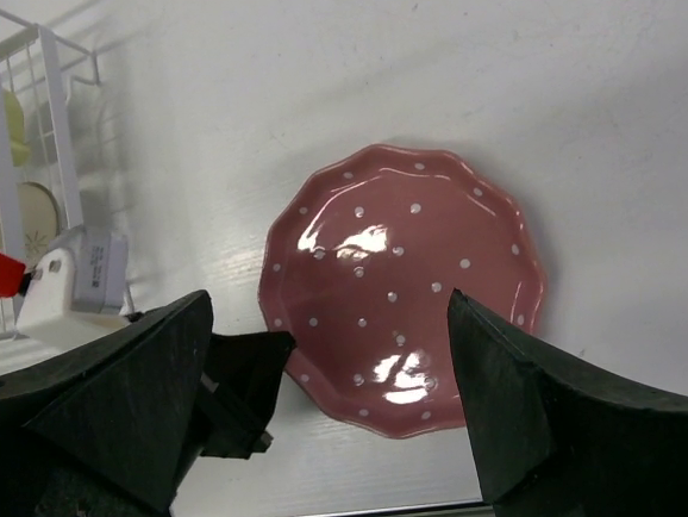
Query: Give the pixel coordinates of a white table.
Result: (430, 57)
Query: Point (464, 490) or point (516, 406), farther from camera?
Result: point (464, 490)
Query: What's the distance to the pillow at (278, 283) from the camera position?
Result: not in the image
